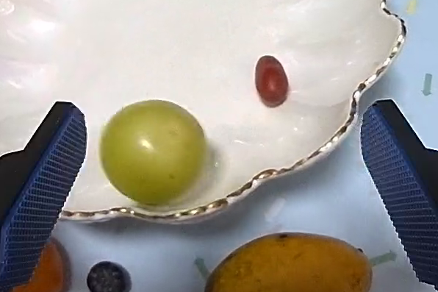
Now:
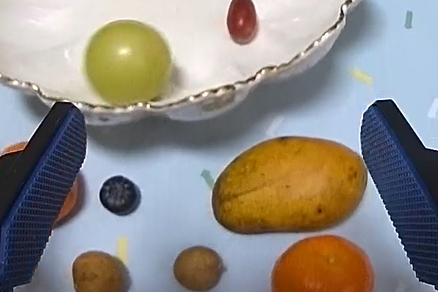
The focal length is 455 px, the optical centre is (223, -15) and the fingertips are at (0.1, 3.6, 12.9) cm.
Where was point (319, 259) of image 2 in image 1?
out of view
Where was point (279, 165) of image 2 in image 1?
[276, 271]
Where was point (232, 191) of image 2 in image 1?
out of view
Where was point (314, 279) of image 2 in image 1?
out of view
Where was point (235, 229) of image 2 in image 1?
out of view
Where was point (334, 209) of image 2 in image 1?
out of view
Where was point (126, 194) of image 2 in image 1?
[114, 282]
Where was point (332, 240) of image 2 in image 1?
out of view
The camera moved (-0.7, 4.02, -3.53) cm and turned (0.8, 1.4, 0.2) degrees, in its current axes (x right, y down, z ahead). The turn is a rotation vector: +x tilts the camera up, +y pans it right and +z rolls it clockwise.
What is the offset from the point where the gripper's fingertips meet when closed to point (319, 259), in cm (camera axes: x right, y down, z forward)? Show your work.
Same point in image 1: out of view, so can't triangulate
Depth ≈ 16.4 cm
Right of the camera ≈ 4.1 cm
Down from the camera ≈ 11.6 cm
From the fingertips = (right, down, depth) - fingertips = (4.1, 11.6, 16.4) - (0.1, 3.6, 12.9) = (4.0, 8.0, 3.5) cm
Is that point where the fingertips would close? no
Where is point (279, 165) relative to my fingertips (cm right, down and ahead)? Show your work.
Same point in image 1: (276, 271)
Lens distortion: too large to triangulate
Depth ≈ 20.1 cm
Right of the camera ≈ 2.7 cm
Down from the camera ≈ 8.5 cm
From the fingertips = (right, down, depth) - fingertips = (2.7, 8.5, 20.1) - (0.1, 3.6, 12.9) = (2.6, 4.9, 7.2) cm
Is that point where the fingertips would close? no
